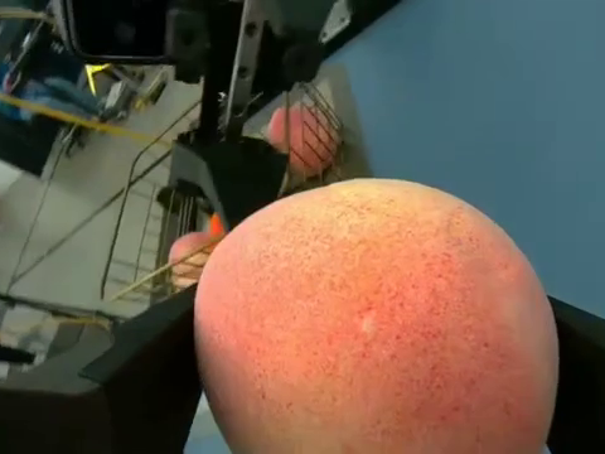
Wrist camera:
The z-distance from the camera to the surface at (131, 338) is 2.9 inches.
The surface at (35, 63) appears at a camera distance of 173.0 inches.
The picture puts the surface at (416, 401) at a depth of 2.4 inches.
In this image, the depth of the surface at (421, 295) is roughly 2.6 inches.
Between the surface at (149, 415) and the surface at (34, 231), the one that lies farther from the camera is the surface at (34, 231).
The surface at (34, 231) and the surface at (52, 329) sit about 93.7 inches from each other.
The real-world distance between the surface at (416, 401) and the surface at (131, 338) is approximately 2.0 inches.
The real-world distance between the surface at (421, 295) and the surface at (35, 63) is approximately 215.0 inches.
